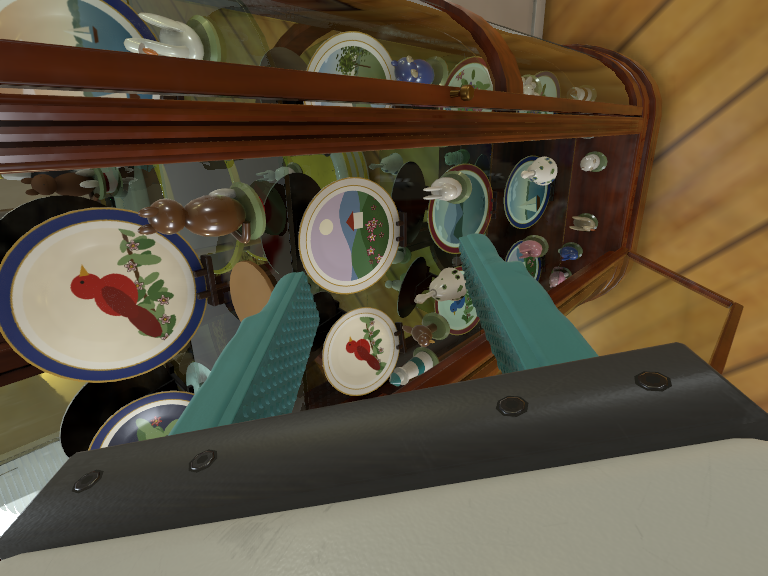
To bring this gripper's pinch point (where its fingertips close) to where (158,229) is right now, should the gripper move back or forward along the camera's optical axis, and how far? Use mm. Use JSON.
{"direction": "forward", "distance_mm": 183}

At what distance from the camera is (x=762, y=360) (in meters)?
1.159

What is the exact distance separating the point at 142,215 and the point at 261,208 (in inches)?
3.84

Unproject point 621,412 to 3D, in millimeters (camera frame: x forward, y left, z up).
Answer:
(61, -33, -17)

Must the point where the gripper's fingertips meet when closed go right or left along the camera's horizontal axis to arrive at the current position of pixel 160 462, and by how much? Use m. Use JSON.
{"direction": "left", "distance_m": 0.039}

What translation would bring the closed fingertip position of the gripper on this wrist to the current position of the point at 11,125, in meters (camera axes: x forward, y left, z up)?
(0.032, 0.186, 0.077)

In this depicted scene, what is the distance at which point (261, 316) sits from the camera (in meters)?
0.147

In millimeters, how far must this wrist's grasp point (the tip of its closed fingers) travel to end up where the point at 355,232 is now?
575

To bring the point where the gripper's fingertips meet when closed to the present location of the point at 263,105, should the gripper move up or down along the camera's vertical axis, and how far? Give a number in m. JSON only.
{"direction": "up", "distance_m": 0.129}

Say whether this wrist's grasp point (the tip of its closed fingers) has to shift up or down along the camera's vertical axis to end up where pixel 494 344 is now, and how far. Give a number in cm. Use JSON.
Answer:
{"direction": "down", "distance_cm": 2.1}

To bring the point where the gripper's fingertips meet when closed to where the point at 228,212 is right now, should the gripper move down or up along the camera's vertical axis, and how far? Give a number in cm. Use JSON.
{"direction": "up", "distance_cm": 6.4}

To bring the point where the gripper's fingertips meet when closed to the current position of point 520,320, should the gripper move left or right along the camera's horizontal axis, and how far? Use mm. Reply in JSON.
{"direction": "right", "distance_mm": 33}

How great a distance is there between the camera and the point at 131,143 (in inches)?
10.17

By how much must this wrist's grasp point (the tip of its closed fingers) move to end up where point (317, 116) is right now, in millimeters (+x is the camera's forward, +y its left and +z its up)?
(162, 54, 133)

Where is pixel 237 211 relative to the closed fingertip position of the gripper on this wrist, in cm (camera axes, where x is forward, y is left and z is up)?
(21.4, 13.5, 6.6)

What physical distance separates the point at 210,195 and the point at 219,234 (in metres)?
0.037

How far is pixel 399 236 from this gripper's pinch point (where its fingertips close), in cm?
60.8

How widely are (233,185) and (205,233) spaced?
0.202ft

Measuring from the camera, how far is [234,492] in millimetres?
64

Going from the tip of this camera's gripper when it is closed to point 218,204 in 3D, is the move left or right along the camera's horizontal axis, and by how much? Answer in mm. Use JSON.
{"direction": "left", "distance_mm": 148}
